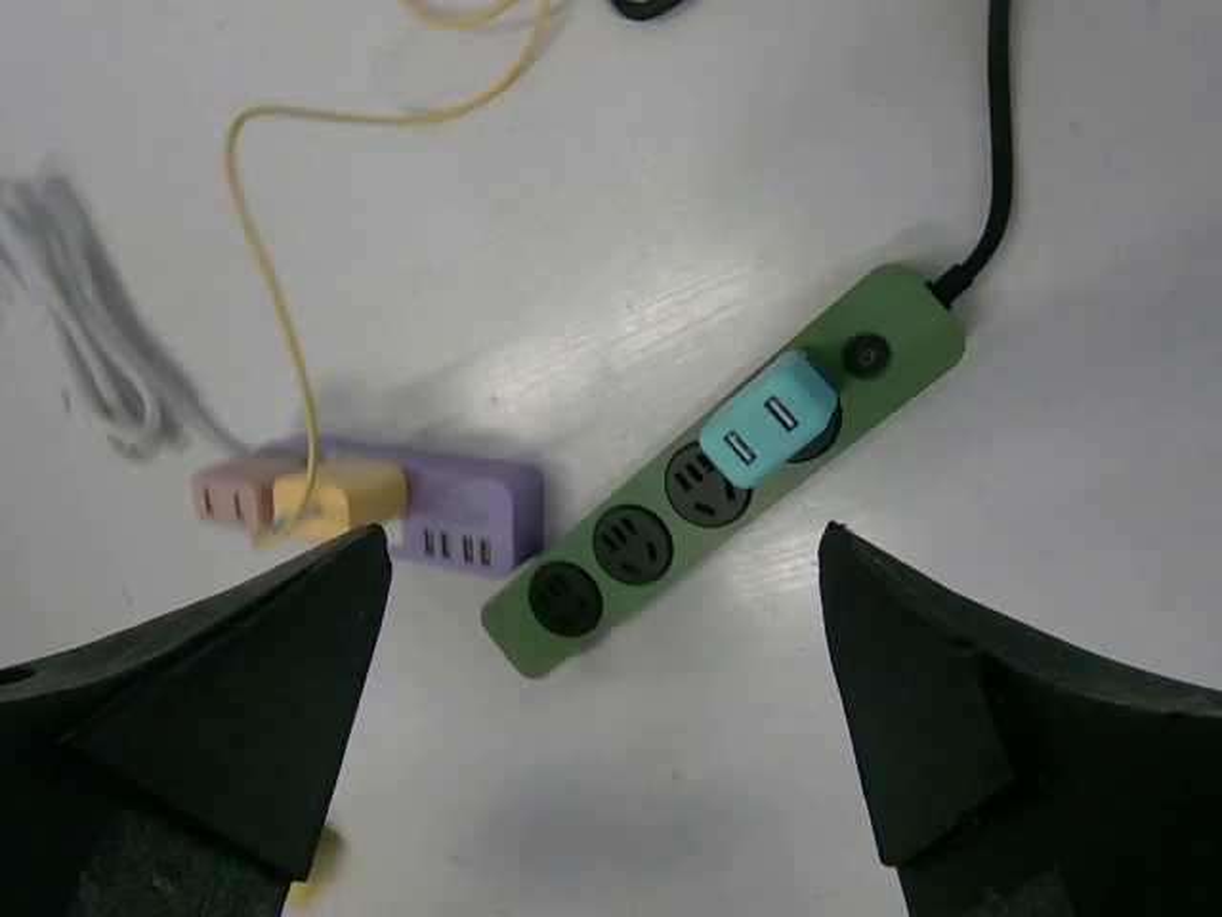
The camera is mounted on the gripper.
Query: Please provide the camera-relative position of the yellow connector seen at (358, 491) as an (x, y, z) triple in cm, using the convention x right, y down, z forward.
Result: (-11.7, 1.6, 32.7)
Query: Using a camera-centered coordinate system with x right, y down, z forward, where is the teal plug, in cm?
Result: (5.2, -1.5, 24.4)
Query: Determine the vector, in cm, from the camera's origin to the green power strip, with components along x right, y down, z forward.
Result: (9.6, -4.2, 27.2)
